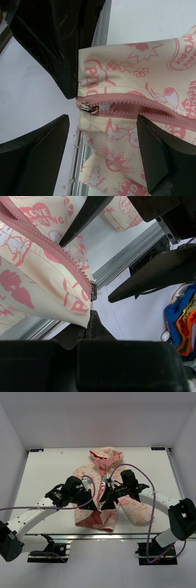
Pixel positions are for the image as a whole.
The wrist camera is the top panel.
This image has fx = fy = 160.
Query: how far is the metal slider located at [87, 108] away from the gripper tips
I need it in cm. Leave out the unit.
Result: 1.7
